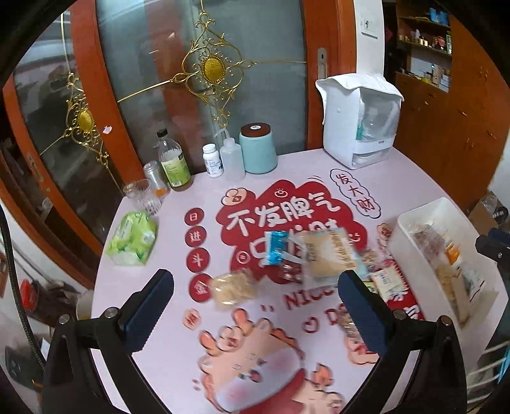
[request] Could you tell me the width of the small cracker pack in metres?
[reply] About 0.059 m.
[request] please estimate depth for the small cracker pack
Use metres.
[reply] About 0.326 m.
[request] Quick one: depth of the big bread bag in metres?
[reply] About 0.335 m.
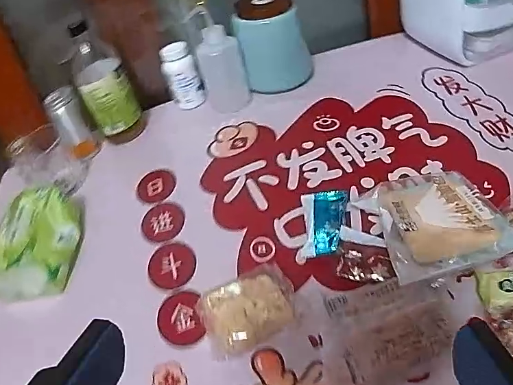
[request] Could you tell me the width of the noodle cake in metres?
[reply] About 0.083 m.
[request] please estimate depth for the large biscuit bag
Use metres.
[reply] About 0.358 m.
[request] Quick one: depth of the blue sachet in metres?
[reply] About 0.418 m.
